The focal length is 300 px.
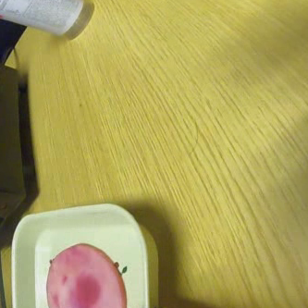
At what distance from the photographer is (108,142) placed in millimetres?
241

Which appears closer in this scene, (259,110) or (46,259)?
(259,110)

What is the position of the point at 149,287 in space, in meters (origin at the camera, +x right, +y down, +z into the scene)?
(-0.002, 0.074, 0.133)

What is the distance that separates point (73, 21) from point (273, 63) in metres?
0.25

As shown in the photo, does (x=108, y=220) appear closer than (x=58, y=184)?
Yes

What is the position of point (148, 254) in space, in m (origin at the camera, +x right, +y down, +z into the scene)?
(-0.003, 0.056, 0.141)

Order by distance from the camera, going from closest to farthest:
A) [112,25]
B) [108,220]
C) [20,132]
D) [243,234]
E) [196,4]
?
1. [243,234]
2. [108,220]
3. [196,4]
4. [112,25]
5. [20,132]

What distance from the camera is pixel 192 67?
19.2cm

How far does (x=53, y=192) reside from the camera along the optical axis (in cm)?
29.4

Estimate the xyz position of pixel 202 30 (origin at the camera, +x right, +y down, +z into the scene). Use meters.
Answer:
(0.033, -0.098, 0.191)

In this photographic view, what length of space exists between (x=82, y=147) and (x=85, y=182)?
0.123ft

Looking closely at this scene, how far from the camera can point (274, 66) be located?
0.15m

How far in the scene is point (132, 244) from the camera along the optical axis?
163mm

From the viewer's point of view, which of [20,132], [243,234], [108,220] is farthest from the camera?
[20,132]

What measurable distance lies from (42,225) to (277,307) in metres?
0.17

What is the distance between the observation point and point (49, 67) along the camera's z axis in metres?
0.37

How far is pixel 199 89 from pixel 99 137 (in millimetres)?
103

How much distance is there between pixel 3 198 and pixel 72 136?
107 mm

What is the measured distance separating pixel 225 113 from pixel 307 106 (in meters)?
0.05

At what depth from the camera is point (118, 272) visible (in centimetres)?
15.9

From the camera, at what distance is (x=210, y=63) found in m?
0.18

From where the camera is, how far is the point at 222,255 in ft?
0.50
